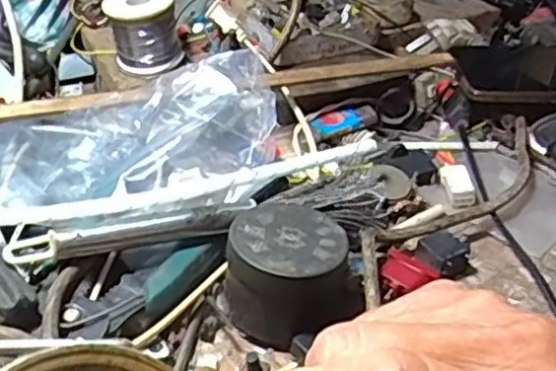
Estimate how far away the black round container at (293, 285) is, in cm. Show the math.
Edge pixels: (284, 202), (284, 351)
True size: about 7.5 cm
Apparent size = 351 - 202 = 149 px
Focal length: about 680 px
Distance from the camera = focal length * true size / apparent size = 680 * 7.5 / 149 = 34.2 cm
